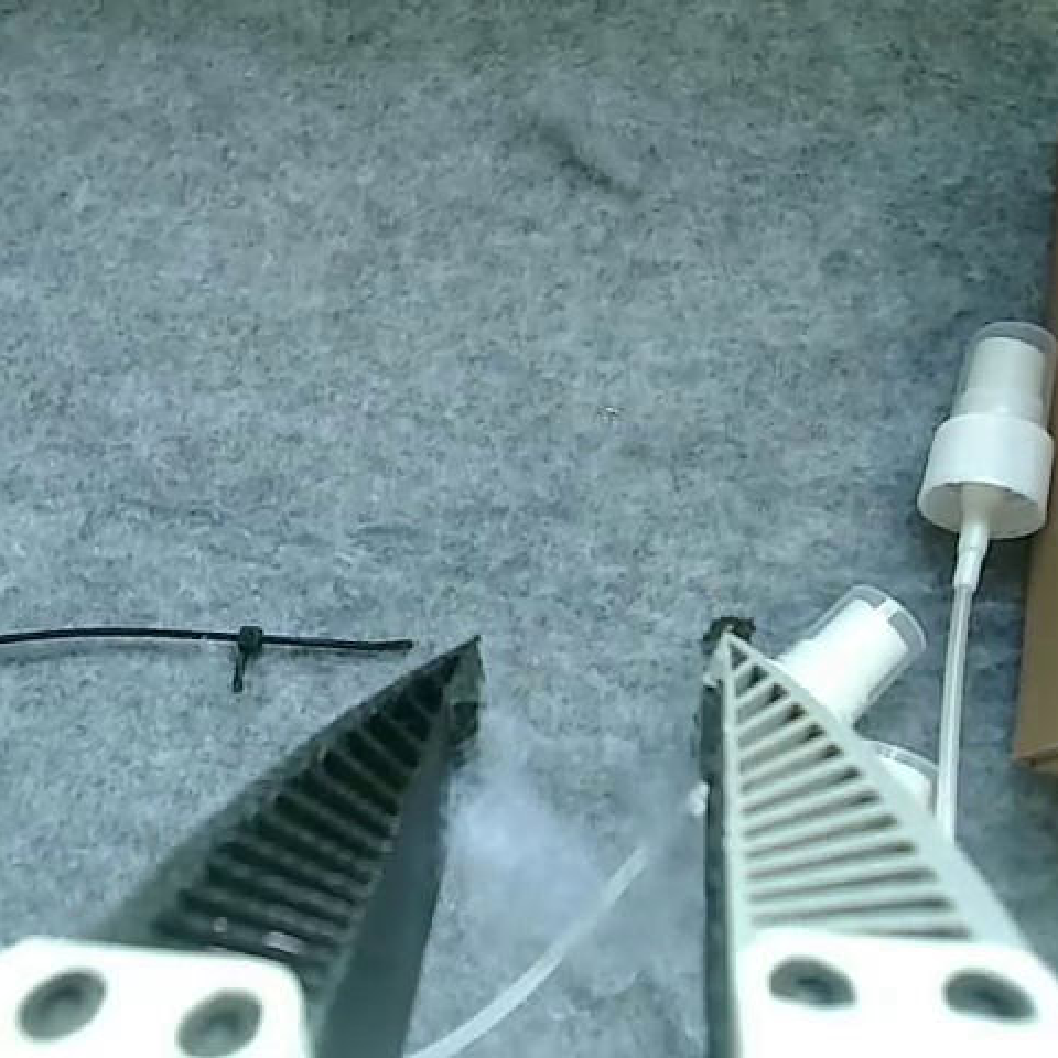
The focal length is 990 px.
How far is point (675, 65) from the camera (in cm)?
25.2
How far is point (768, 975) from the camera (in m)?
0.074
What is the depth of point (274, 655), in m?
0.211
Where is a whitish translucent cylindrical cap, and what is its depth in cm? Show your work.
Pixel: (865, 640)
Opposite edges: (822, 618), (889, 685)
Size in pixels = sqrt((889 - 822)**2 + (685 - 618)**2) = 95 px
Actual size ~ 1.7 cm
Depth = focal length * actual size / size in pixels = 990 * 1.7 / 95 = 17.7 cm
